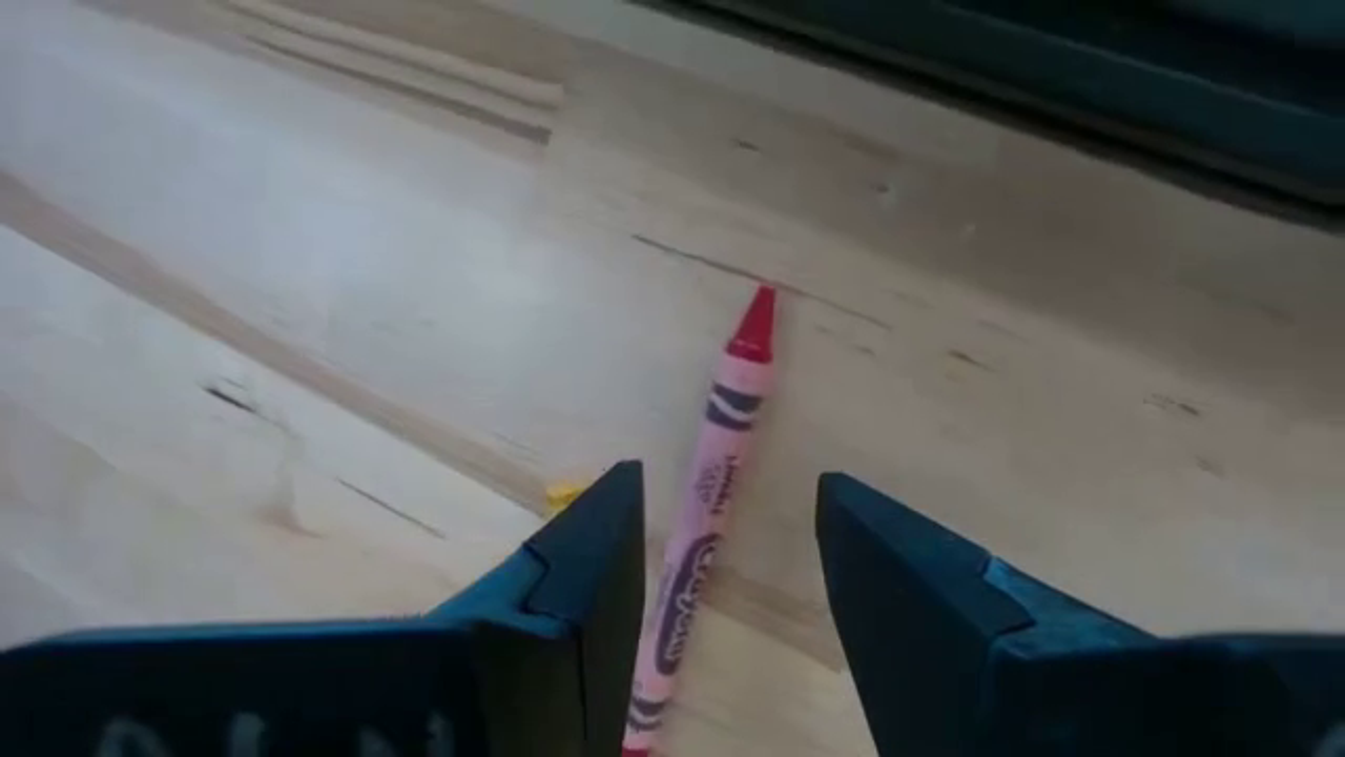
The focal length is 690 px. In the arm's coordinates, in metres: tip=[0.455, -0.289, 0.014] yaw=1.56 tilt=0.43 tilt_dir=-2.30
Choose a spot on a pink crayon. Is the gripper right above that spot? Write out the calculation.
Pink crayon: at (740, 390)
Spot straight below the gripper: (771, 474)
Offset right in the image ≈ -0.004 m
Offset up in the image ≈ 0.016 m
Image right, in the arm's axes = (cos(yaw), sin(yaw)) = (cos(1.56), sin(1.56)) = (0.011, 1.000)
Image up, in the arm's axes = (-sin(yaw), cos(yaw)) = (-1.000, 0.011)
Move = offset right · image right + offset up · image up = -0.004 · (0.011, 1.000) + 0.016 · (-1.000, 0.011) = (-0.016, -0.004) m
Target = tip + move = (0.455, -0.289) + (-0.016, -0.004) = (0.439, -0.293) m
Distance to move = √((-0.016)² + (-0.004)²) = 0.016 m
Lined up (within 0.02 m)? 0.016 < 0.02, so yes
